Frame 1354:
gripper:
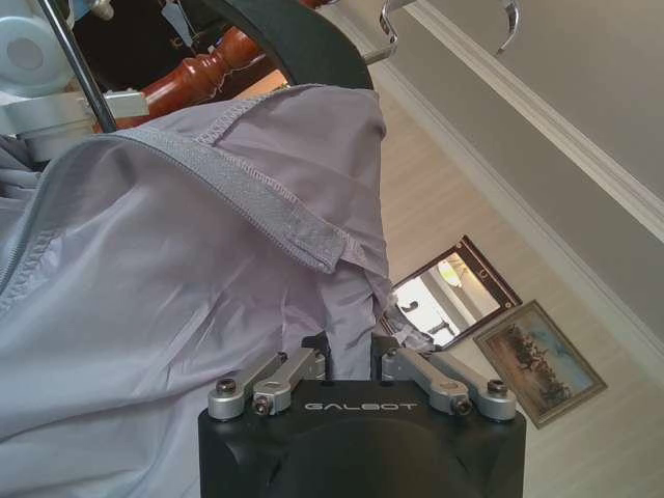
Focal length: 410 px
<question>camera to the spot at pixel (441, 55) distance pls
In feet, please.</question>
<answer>approximately 11.3 feet</answer>
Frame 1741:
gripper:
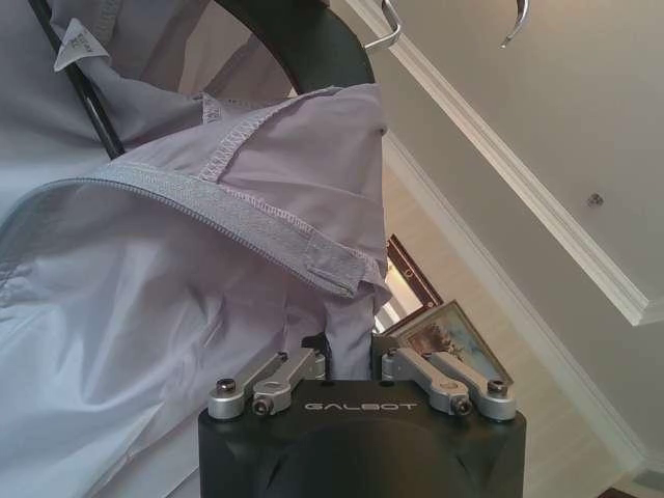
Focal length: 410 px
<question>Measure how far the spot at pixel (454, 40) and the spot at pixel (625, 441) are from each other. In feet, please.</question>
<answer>approximately 10.8 feet</answer>
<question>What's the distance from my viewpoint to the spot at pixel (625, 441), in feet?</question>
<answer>approximately 10.4 feet</answer>
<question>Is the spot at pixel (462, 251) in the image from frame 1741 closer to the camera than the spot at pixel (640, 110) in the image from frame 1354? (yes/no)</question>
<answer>no</answer>
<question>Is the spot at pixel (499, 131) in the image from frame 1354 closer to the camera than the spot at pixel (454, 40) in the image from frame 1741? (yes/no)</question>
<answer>no</answer>
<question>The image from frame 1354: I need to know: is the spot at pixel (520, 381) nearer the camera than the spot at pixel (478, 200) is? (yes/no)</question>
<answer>yes</answer>
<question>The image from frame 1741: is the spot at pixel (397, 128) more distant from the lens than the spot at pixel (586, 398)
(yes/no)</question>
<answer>yes</answer>
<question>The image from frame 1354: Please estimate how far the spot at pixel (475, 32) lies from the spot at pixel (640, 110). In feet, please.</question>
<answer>approximately 4.5 feet</answer>
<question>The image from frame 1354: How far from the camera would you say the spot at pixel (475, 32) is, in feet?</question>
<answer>approximately 9.9 feet</answer>
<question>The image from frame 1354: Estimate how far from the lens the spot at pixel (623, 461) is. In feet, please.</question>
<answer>approximately 9.6 feet</answer>
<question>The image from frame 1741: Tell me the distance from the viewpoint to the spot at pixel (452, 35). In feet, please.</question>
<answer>approximately 8.8 feet</answer>
